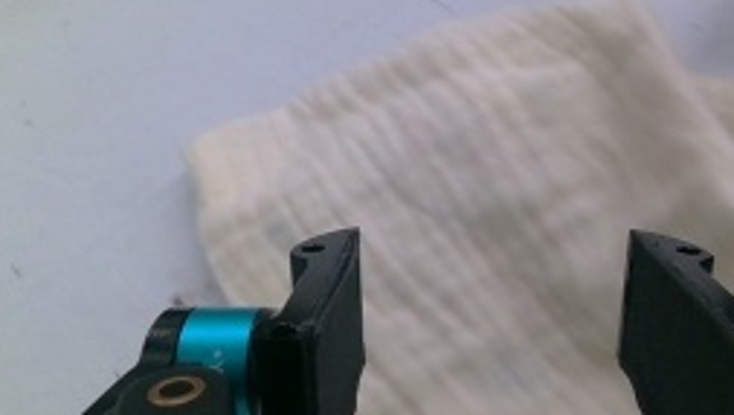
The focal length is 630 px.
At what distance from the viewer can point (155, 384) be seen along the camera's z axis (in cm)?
7.0

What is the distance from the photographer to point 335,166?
0.741ft

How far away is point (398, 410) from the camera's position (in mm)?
168

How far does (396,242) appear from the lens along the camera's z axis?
0.203 metres

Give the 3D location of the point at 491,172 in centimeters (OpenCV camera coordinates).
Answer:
(4.3, -1.2, 21.6)

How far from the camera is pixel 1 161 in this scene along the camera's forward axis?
0.804 feet

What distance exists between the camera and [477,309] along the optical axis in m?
0.184

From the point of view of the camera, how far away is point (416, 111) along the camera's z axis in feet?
0.784

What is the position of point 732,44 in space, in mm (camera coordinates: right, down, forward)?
(148, -66, 245)

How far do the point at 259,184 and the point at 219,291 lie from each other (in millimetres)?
43

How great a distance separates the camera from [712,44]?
0.246m

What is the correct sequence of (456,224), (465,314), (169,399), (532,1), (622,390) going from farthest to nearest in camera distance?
(532,1)
(456,224)
(465,314)
(622,390)
(169,399)

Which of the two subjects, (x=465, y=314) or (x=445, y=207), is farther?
(x=445, y=207)

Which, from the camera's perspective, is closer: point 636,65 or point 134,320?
point 134,320

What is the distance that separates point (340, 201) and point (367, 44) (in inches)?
3.27

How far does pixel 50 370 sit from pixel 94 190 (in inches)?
2.68

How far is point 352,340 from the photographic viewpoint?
0.093m

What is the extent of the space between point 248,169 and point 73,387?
89mm

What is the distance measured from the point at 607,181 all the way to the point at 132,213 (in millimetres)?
162

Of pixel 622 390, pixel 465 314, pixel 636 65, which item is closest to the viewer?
pixel 622 390

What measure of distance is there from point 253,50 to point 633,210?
0.165 meters

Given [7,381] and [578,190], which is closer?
[7,381]

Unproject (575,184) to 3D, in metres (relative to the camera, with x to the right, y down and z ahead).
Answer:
(0.071, -0.008, 0.209)
